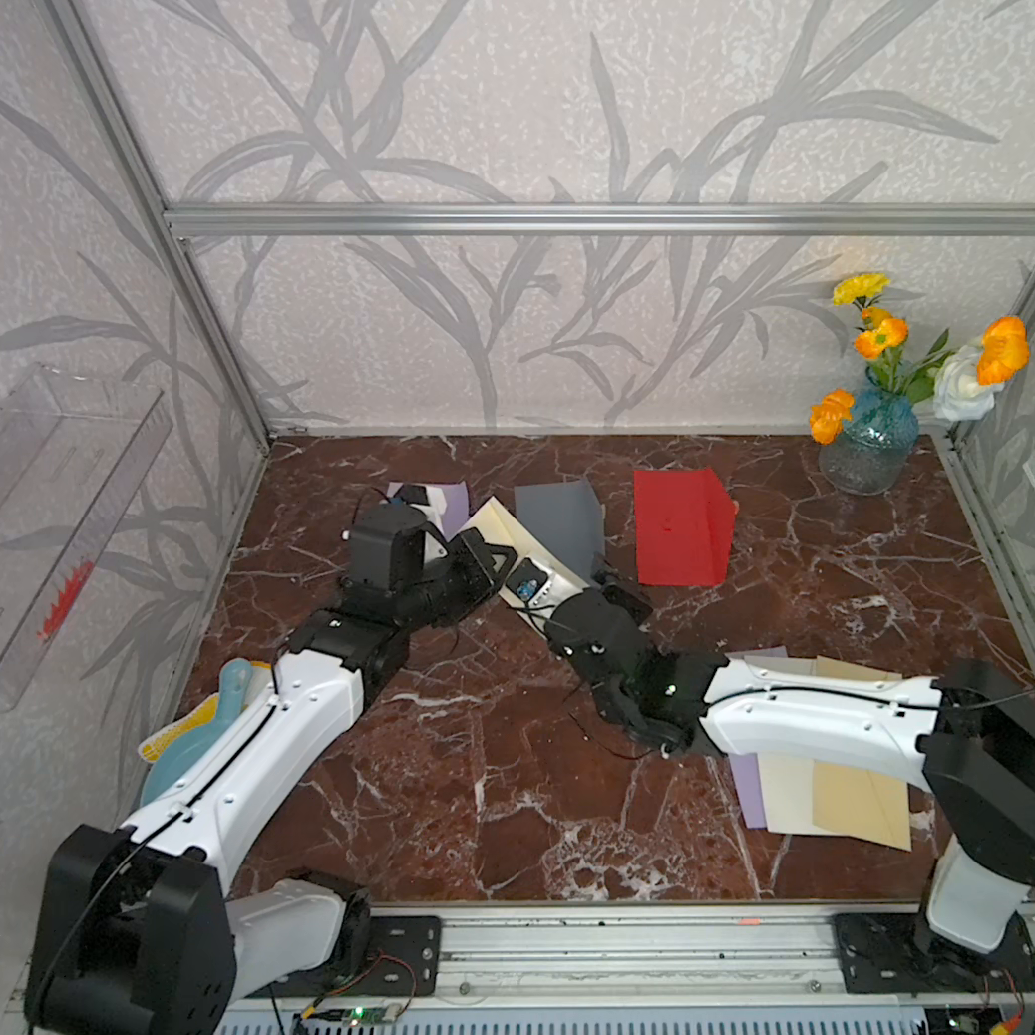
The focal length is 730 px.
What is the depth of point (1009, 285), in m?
1.064
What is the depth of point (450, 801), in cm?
85.3
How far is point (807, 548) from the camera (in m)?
1.084
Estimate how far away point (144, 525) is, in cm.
96.5
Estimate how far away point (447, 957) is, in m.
0.765
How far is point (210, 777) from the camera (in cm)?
46.5
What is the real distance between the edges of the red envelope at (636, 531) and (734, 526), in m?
0.147
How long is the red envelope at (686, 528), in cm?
21.2
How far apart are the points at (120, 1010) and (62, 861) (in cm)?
8.8
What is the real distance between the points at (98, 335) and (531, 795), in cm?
74.6
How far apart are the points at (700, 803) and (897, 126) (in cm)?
84.8
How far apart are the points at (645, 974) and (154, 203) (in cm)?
106.2
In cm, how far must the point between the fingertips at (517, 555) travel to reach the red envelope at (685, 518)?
37.9
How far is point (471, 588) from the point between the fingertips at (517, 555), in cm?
10.3
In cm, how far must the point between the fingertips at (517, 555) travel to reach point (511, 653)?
21.0
